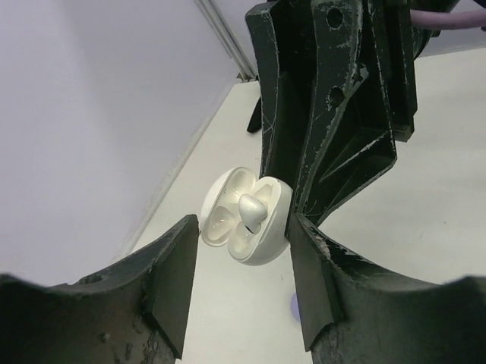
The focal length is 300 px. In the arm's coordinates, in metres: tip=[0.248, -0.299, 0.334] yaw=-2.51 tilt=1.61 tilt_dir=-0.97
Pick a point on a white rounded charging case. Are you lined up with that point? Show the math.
White rounded charging case: pixel (245, 208)
Spot straight below the gripper: (246, 223)
Offset right in the picture ≈ 0.001 m
Offset up in the picture ≈ 0.005 m
Picture right, in the arm's axes = (cos(yaw), sin(yaw)) = (cos(-2.51), sin(-2.51)) = (-0.807, -0.590)
Picture up, in the arm's axes = (-sin(yaw), cos(yaw)) = (0.590, -0.807)
Move = offset right × picture right + offset up × picture up = 0.001 × (-0.807, -0.590) + 0.005 × (0.590, -0.807) = (0.002, -0.005) m
Target = tip + move = (0.248, -0.299) + (0.002, -0.005) = (0.250, -0.304) m
Distance to move = √(0.002² + (-0.005)²) = 0.005 m
Lined up (within 0.02 m)? 0.005 < 0.02, so yes
